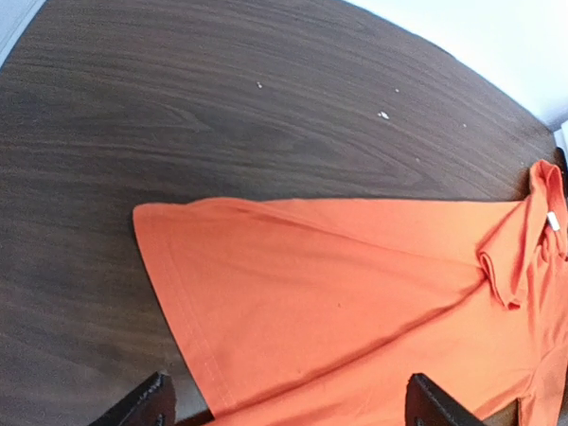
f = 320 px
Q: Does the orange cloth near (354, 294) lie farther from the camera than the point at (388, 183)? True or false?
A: false
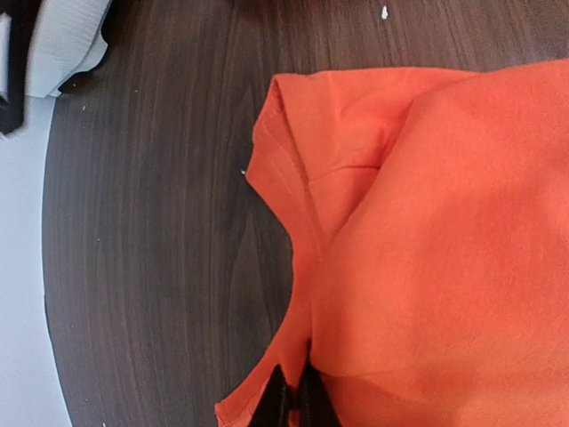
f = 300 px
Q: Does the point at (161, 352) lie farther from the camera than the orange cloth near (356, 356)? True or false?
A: true
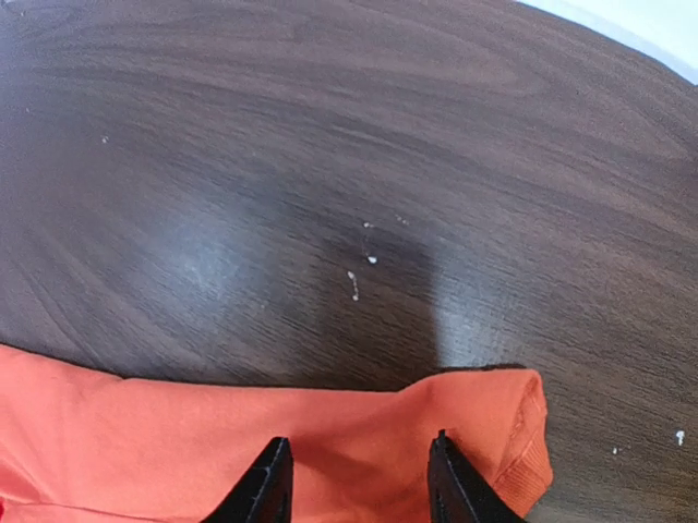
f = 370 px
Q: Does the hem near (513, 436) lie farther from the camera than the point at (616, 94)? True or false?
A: false
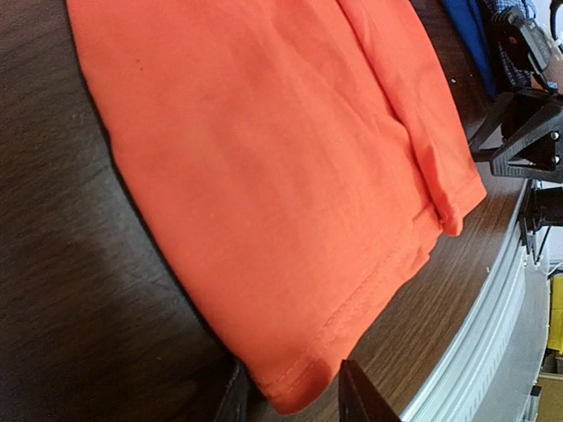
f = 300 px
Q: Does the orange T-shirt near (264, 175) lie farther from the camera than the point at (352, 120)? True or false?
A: false
